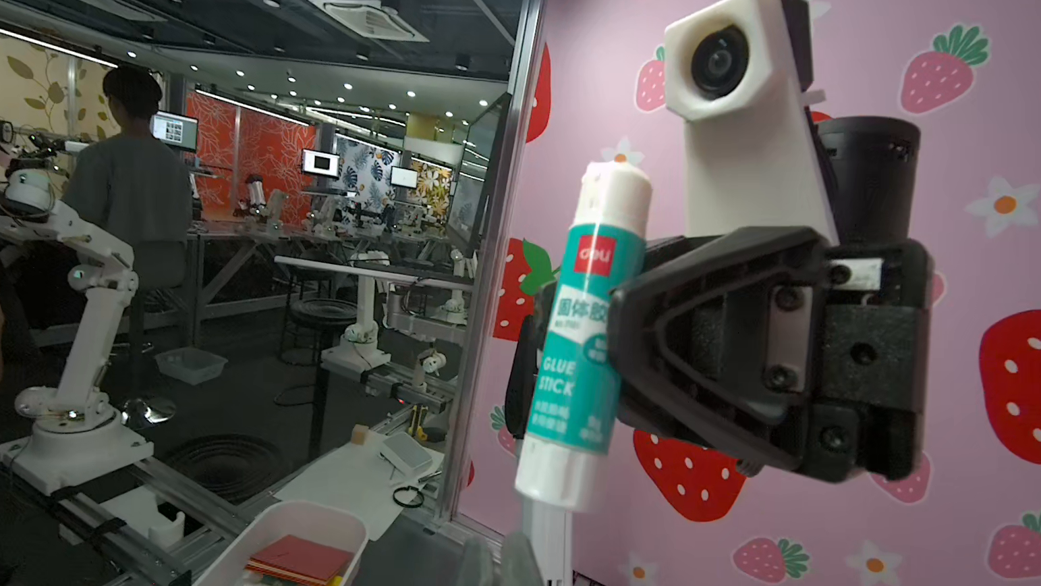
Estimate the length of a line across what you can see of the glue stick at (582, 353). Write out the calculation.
Physical size ≈ 8.2 cm
Edge pixels: (555, 506), (616, 162)
Size in the image = √((616 − 555)² + (506 − 162)²) = 349 px
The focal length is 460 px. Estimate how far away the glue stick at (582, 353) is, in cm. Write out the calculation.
Depth = focal length × physical size / size in the image = 460 × 8.2 / 349 = 10.8 cm
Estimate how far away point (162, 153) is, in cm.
232.6
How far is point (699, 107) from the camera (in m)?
0.162
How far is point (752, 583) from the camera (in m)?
0.642
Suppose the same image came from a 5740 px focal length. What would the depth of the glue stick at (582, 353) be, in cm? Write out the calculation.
Depth = focal length × physical size / size in the image = 5740 × 8.2 / 349 = 134.9 cm
